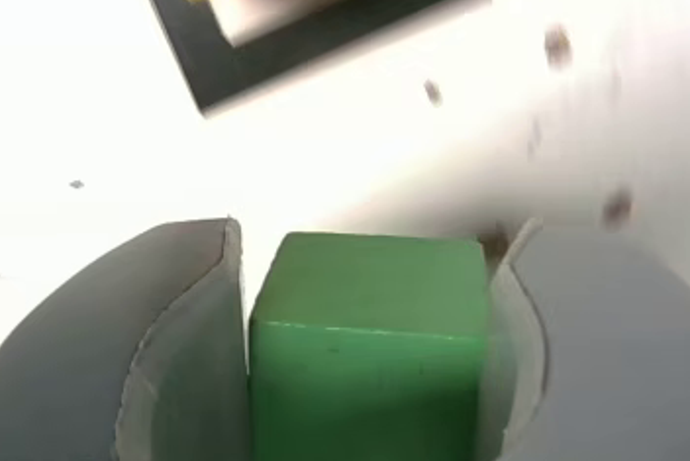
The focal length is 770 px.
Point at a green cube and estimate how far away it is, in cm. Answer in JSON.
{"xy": [387, 395], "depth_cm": 11.1}
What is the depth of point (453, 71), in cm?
23.9
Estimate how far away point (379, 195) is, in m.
0.258
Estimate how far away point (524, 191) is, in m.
0.249
